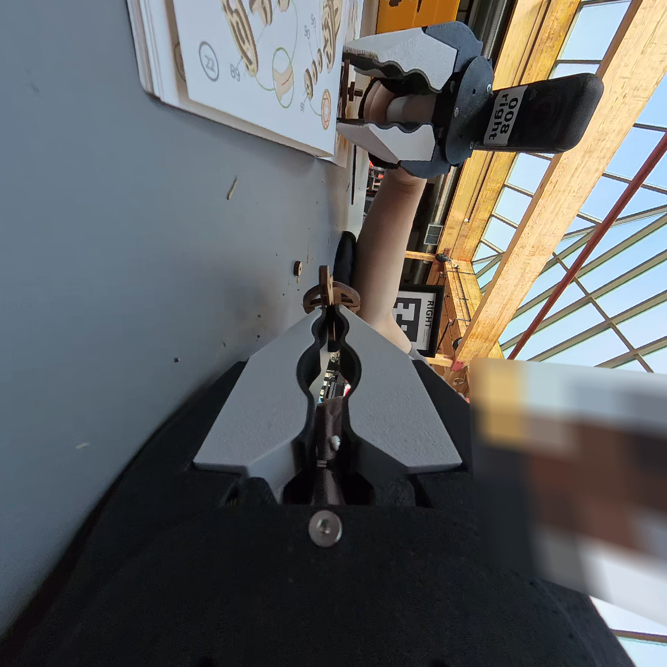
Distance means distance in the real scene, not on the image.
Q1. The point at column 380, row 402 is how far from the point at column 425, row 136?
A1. 24.2 centimeters

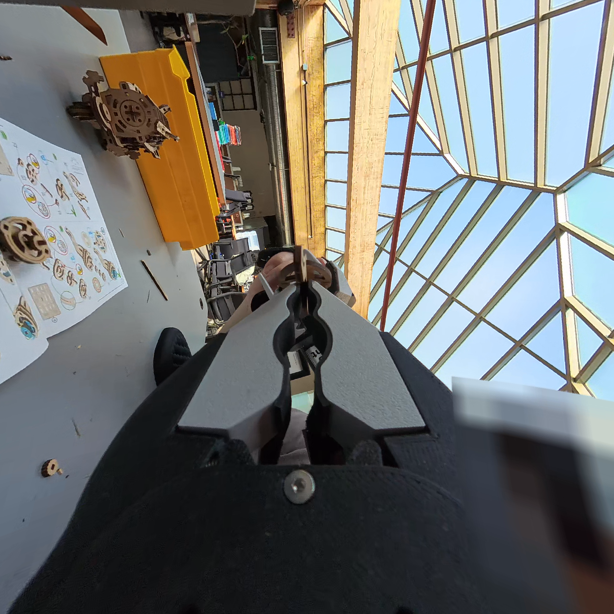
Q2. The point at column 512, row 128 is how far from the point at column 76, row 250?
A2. 627.9 centimeters

